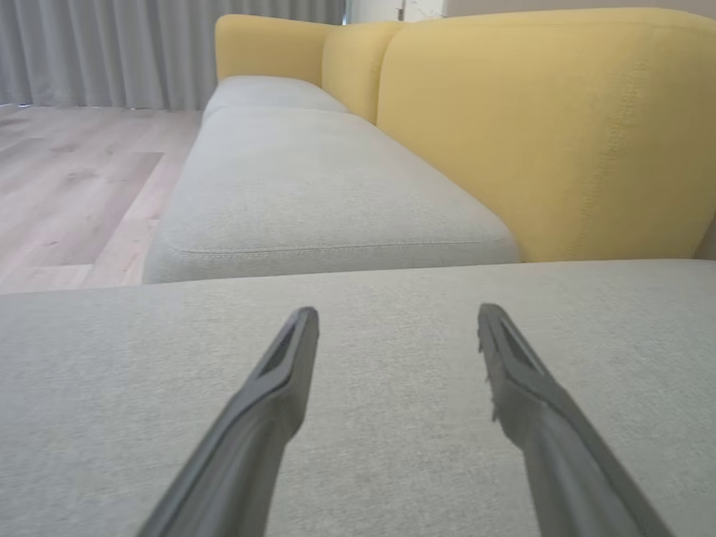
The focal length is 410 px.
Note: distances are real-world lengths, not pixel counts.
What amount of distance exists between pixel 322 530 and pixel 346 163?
0.684 meters

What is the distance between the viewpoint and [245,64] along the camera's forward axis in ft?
8.353

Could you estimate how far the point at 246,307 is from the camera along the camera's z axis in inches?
13.60

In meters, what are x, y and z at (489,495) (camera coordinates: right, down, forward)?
(0.066, 0.115, 0.195)

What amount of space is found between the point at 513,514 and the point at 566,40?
695 millimetres

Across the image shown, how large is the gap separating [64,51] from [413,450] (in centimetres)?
389.1

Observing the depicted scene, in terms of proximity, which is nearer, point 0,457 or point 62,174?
point 0,457

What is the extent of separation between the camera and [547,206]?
644 millimetres

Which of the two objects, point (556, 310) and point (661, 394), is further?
point (556, 310)

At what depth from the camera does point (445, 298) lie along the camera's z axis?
36.6 cm

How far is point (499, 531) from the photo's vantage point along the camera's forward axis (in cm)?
17.9

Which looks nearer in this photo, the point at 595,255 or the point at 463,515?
the point at 463,515

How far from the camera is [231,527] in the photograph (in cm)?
5.7

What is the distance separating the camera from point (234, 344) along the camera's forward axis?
296 millimetres

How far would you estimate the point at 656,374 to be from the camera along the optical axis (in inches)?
10.82

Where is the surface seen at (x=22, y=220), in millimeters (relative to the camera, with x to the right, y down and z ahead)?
(-1067, -153, 1359)

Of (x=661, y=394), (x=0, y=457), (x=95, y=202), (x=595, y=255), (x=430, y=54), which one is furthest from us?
(x=95, y=202)

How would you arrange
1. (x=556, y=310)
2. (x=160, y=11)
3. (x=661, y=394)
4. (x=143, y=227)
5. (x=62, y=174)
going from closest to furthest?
(x=661, y=394)
(x=556, y=310)
(x=143, y=227)
(x=62, y=174)
(x=160, y=11)

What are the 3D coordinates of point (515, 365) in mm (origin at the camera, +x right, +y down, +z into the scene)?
(32, 20, 79)

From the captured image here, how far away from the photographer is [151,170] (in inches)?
75.17

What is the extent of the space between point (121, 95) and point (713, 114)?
12.236 feet

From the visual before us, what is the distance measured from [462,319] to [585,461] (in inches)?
10.89

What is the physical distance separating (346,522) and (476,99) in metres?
0.850
